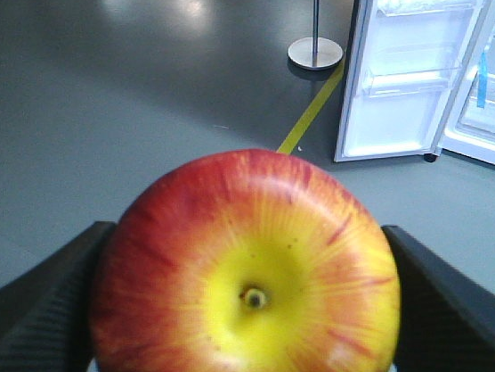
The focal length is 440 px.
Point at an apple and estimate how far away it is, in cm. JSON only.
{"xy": [247, 264], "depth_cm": 9.4}
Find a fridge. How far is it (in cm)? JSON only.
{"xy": [439, 78], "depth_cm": 135.8}
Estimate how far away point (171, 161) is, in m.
1.728
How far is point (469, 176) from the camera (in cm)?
160.3
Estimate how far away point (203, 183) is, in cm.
9.8
